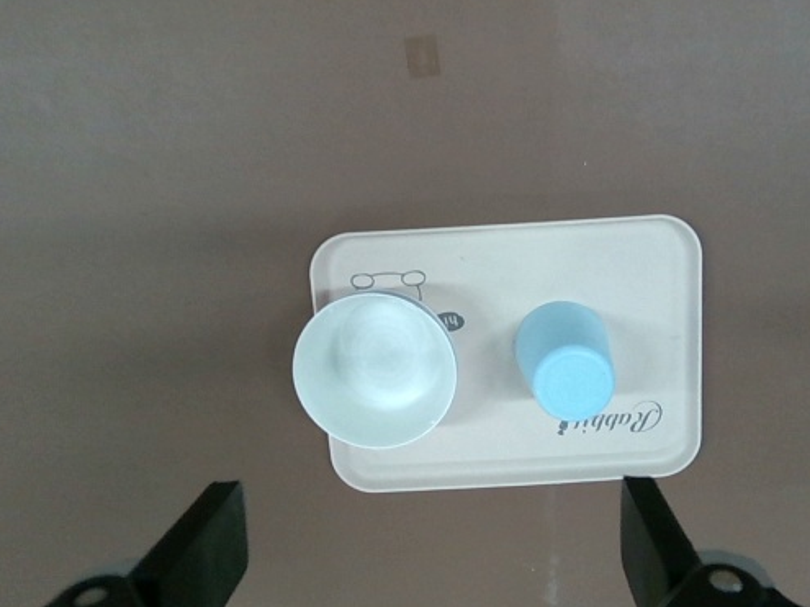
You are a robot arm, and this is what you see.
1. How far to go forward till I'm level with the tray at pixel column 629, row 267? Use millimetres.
Close to 340mm.
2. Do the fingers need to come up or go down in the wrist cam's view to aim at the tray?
Shift up, then it points at the tray.
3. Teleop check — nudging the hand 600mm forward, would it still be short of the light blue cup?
nope
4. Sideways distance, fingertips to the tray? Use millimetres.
130mm right, roughly.
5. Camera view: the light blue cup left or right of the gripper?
Right.
